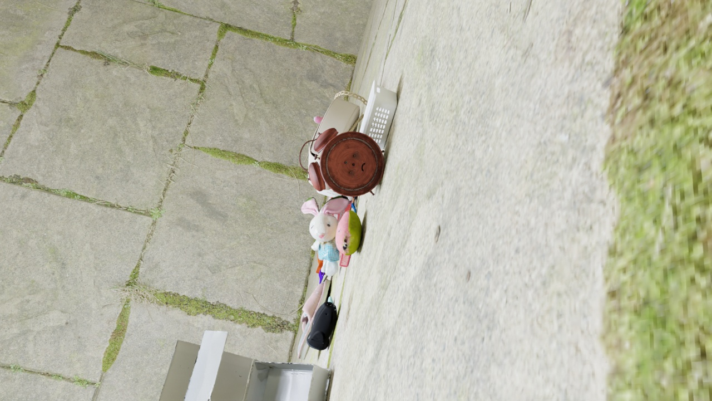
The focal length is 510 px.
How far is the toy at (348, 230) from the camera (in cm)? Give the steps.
Edges: (352, 209), (345, 255)
True size across the line of sight ≈ 9.2 cm
Apparent size = √((352 - 345)² + (255 - 209)²) = 47 px
Depth = focal length · true size / apparent size = 510 · 9.2 / 47 = 99.8 cm
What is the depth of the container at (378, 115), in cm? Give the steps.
Edges: (395, 92), (379, 147)
True size across the line of sight ≈ 11.4 cm
Apparent size = √((395 - 379)² + (147 - 92)²) = 57 px
Depth = focal length · true size / apparent size = 510 · 11.4 / 57 = 102.0 cm
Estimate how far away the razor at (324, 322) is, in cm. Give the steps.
Edges: (331, 302), (315, 349)
True size across the line of sight ≈ 11.3 cm
Apparent size = √((331 - 315)² + (349 - 302)²) = 50 px
Depth = focal length · true size / apparent size = 510 · 11.3 / 50 = 115.3 cm
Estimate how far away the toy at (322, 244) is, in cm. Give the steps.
Edges: (312, 197), (332, 276)
True size across the line of sight ≈ 20.5 cm
Apparent size = √((332 - 312)² + (276 - 197)²) = 81 px
Depth = focal length · true size / apparent size = 510 · 20.5 / 81 = 129.1 cm
